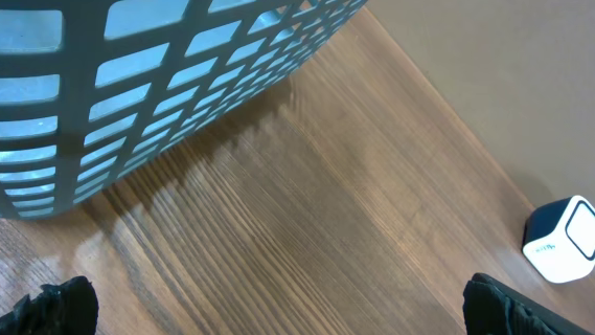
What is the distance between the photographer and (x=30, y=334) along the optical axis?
0.067 metres

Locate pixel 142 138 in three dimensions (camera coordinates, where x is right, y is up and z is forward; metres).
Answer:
(-0.099, 0.018, 0.215)

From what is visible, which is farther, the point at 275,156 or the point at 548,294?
the point at 548,294

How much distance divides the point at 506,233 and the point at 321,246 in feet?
1.277

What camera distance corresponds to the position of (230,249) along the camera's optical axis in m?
0.300

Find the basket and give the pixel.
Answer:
[162,90]

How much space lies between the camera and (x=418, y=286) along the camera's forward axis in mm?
405

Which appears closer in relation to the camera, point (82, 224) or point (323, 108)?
point (82, 224)

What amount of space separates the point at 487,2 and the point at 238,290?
1.916ft

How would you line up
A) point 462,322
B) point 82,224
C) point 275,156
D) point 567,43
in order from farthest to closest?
point 567,43, point 462,322, point 275,156, point 82,224

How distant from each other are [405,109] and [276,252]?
363 millimetres

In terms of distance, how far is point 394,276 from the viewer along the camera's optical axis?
0.390 metres

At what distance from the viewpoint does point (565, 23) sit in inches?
20.52

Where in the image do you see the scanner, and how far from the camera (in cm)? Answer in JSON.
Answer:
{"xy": [566, 240], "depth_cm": 53.3}

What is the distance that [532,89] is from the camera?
0.585 m

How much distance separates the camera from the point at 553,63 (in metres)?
0.552

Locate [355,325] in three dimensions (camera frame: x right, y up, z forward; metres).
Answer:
(0.057, -0.156, 0.334)

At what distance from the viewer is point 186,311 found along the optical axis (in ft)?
0.847

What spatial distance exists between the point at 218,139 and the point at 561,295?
0.626m
